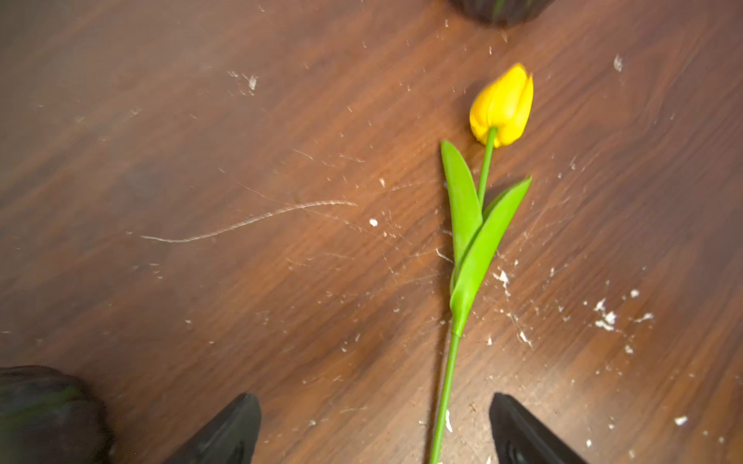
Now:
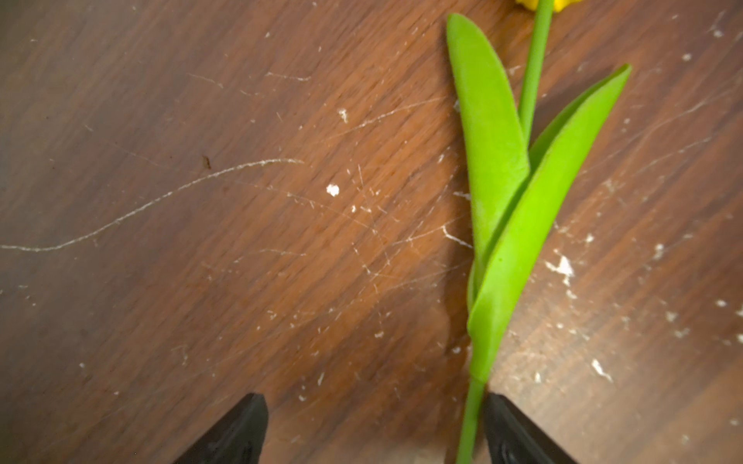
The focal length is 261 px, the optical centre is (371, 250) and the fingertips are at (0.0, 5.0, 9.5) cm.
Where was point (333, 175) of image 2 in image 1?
[374, 214]
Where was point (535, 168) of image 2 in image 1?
[485, 221]
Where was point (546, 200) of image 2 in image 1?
[490, 237]
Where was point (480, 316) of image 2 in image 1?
[457, 298]
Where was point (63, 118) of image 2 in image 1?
[206, 163]
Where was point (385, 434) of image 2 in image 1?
[397, 375]
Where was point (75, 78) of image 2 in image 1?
[218, 141]
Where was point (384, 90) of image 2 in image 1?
[406, 172]
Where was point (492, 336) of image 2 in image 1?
[464, 310]
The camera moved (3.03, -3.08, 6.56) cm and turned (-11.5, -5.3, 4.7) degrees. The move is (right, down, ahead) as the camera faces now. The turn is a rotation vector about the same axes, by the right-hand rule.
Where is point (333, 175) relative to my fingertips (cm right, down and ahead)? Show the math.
Match in image 1: (374, 214)
Lens distortion: small
Corrected for the turn = (374, 214) rotated by (11.5, 5.3, -4.7) degrees = (394, 157)
Parallax in x = 394 − 333 = 61 px
Pixels from centre = 394 − 371 = 23 px
Depth = (focal length × move right − pixels from centre × move ahead) ÷ parallax = (261 × 3.03 − 23 × 6.56) ÷ 61 = (790.83 − 150.88) ÷ 61 = 639.95 ÷ 61 = 10.5 cm
Right of the camera ≈ -1.6 cm
Down from the camera ≈ -2.8 cm
Offset = (right, down, depth) − fingertips = (-1.6, -2.8, 10.5) − (0.0, 5.0, 9.5) = (-1.6, -7.8, 1.0) cm
Is that point where the fingertips would close? no
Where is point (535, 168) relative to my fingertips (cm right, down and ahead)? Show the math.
Match in image 1: (485, 221)
Lens distortion: small
Corrected for the turn = (485, 221) rotated by (11.5, 5.3, -4.7) degrees = (516, 152)
Parallax in x = 516 − 535 = -19 px
Pixels from centre = 516 − 371 = 145 px
Depth = (focal length × move right − pixels from centre × move ahead) ÷ parallax = (261 × 3.03 − 145 × 6.56) ÷ (-19) = (790.83 − 951.2) ÷ (-19) = -160.37 ÷ (-19) = 8.4 cm
Right of the camera = (x − centre x) × depth ÷ focal length = (535 − 371) × 8.4 ÷ 261 = 5.3 cm
Down from the camera = (y − centre y) × depth ÷ focal length = (168 − 250) × 8.4 ÷ 261 = -2.6 cm
Offset = (right, down, depth) − fingertips = (5.3, -2.6, 8.4) − (0.0, 5.0, 9.5) = (5.3, -7.6, -1.1) cm
Is that point where the fingertips would close? no
